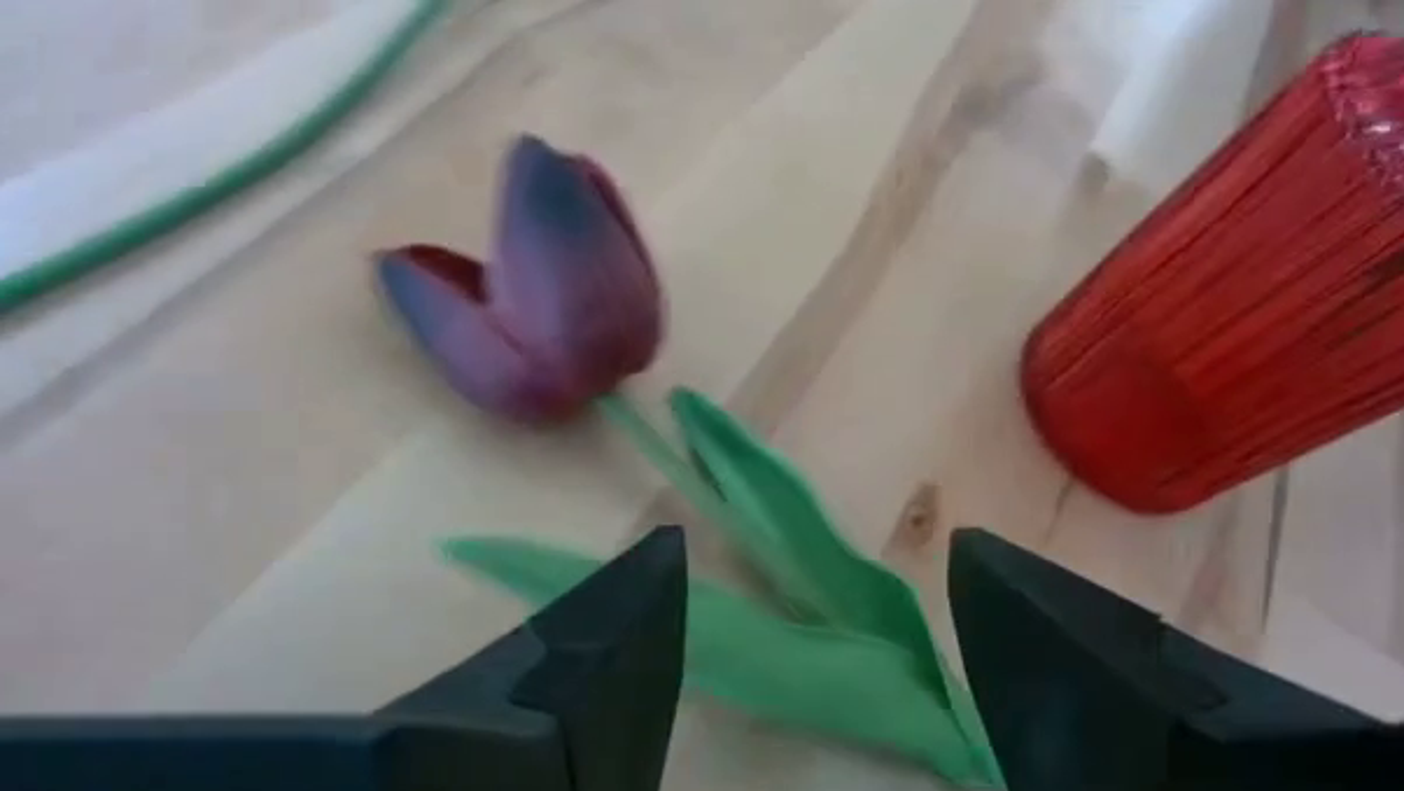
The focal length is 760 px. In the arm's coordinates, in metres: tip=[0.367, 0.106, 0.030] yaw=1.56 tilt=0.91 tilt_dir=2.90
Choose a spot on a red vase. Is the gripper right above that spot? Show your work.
Red vase: pixel (1283, 311)
Spot straight below the gripper: (767, 612)
Error right in the image ≈ 0.081 m
Error up in the image ≈ 0.045 m
Image right, in the arm's axes = (cos(yaw), sin(yaw)) = (cos(1.56), sin(1.56)) = (0.011, 1.000)
Image up, in the arm's axes = (-sin(yaw), cos(yaw)) = (-1.000, 0.011)
Move = error right × image right + error up × image up = 0.081 × (0.011, 1.000) + 0.045 × (-1.000, 0.011) = (-0.044, 0.081) m
Target = tip + move = (0.367, 0.106) + (-0.044, 0.081) = (0.323, 0.187) m
Length of the move = √((-0.044)² + 0.081²) = 0.092 m
Lined up (within 0.02 m)? 0.092 ≥ 0.02, so no
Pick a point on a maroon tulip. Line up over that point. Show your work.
Maroon tulip: pixel (537, 330)
Spot straight below the gripper: (767, 612)
Error right in the image ≈ -0.044 m
Error up in the image ≈ 0.039 m
Image right, in the arm's axes = (cos(yaw), sin(yaw)) = (cos(1.56), sin(1.56)) = (0.011, 1.000)
Image up, in the arm's axes = (-sin(yaw), cos(yaw)) = (-1.000, 0.011)
Move = error right × image right + error up × image up = -0.044 × (0.011, 1.000) + 0.039 × (-1.000, 0.011) = (-0.039, -0.044) m
Target = tip + move = (0.367, 0.106) + (-0.039, -0.044) = (0.328, 0.062) m
Length of the move = √((-0.039)² + (-0.044)²) = 0.059 m
Lined up before moving (within 0.02 m)? 0.059 ≥ 0.02, so no
